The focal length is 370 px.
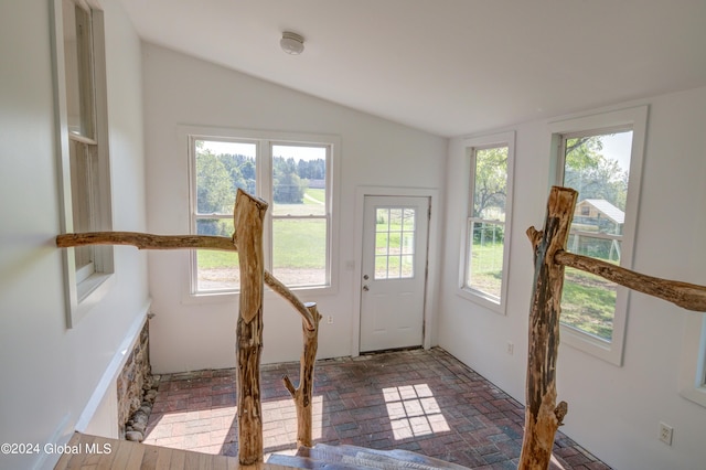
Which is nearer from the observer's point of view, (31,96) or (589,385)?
(31,96)

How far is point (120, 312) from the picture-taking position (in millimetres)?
2684

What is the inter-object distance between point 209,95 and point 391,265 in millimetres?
2833

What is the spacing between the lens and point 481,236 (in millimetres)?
4305

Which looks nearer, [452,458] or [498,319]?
[452,458]

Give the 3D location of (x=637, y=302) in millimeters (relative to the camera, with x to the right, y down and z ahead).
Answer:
(1984, 474, 2598)

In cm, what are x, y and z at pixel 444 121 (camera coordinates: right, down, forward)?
(100, -125, 410)

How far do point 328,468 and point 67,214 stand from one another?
168cm

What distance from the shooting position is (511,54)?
2.38 metres

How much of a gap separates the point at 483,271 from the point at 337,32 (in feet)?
9.69

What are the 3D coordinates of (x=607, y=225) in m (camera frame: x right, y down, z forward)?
(1.96, -0.07, 2.87)

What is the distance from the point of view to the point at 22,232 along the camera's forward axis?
127 centimetres

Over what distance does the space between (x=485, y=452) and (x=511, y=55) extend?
2907 millimetres

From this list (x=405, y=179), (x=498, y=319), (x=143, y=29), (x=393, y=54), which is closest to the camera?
(x=393, y=54)

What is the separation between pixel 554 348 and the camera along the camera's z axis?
149 centimetres

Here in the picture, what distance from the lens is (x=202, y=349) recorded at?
407 centimetres

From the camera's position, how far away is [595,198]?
299 centimetres

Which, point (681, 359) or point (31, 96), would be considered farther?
point (681, 359)

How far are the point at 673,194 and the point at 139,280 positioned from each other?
13.7ft

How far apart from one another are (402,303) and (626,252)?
2.64 meters

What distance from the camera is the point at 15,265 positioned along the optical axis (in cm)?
122

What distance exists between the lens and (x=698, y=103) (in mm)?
2244

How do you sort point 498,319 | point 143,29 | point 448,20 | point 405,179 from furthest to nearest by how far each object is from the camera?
point 405,179, point 498,319, point 143,29, point 448,20
